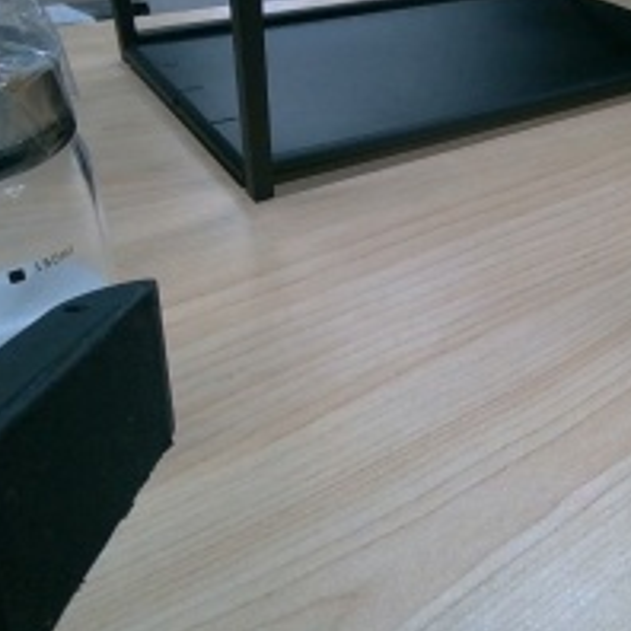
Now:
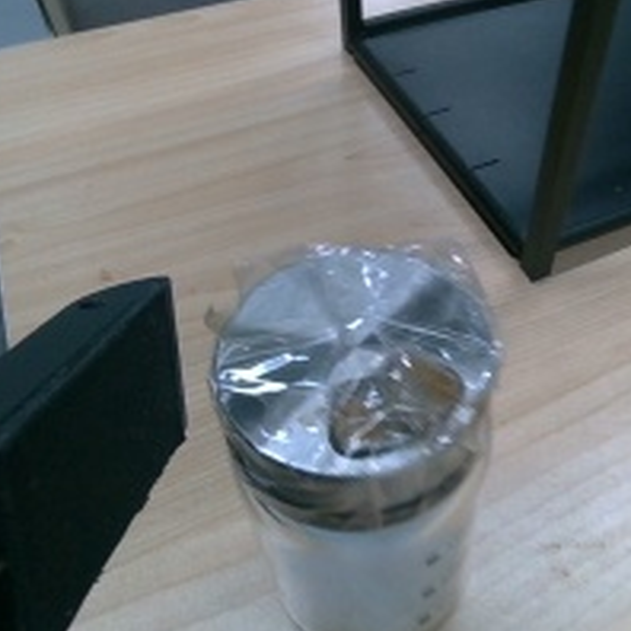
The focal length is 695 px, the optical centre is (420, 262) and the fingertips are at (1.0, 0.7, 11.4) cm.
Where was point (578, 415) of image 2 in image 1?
[276, 286]
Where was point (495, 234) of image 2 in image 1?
[229, 172]
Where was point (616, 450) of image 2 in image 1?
[305, 308]
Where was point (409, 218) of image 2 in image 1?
[150, 165]
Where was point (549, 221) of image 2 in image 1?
[257, 136]
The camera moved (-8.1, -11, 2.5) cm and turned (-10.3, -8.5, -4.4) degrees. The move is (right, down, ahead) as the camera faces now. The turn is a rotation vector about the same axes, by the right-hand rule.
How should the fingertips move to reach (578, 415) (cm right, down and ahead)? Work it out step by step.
In image 1: (276, 286)
Lens distortion: small
Corrected for the turn = (276, 286) rotated by (10.3, 8.5, 4.4) degrees = (384, 154)
Parallax in y = 154 - 415 = -261 px
Pixels from centre = 154 - 262 = -108 px
Depth = (focal length * move down - pixels from centre * move ahead) / parallax = (695 * (-11) - (-108) * 2.5) / (-261) = (-7645 - (-270)) / (-261) = -7375 / (-261) = 28.3 cm
Right of the camera = (x - centre x) * depth / focal length = (578 - 420) * 28.3 / 695 = 6.4 cm
Down from the camera = (y - centre y) * depth / focal length = (415 - 262) * 28.3 / 695 = 6.2 cm
From the fingertips = (right, down, depth) - fingertips = (6.4, 6.2, 28.3) - (1.0, 0.7, 11.4) = (5.4, 5.5, 16.9) cm
Between the fingers? no
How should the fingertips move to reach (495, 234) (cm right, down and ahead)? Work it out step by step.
In image 1: (229, 172)
Lens distortion: small
Corrected for the turn = (229, 172) rotated by (10.3, 8.5, 4.4) degrees = (343, 34)
Parallax in y = 34 - 234 = -200 px
Pixels from centre = 34 - 262 = -228 px
Depth = (focal length * move down - pixels from centre * move ahead) / parallax = (695 * (-11) - (-228) * 2.5) / (-200) = (-7645 - (-570)) / (-200) = -7075 / (-200) = 35.4 cm
Right of the camera = (x - centre x) * depth / focal length = (495 - 420) * 35.4 / 695 = 3.8 cm
Down from the camera = (y - centre y) * depth / focal length = (234 - 262) * 35.4 / 695 = -1.4 cm
From the fingertips = (right, down, depth) - fingertips = (3.8, -1.4, 35.4) - (1.0, 0.7, 11.4) = (2.8, -2.1, 24.0) cm
Between the fingers? no
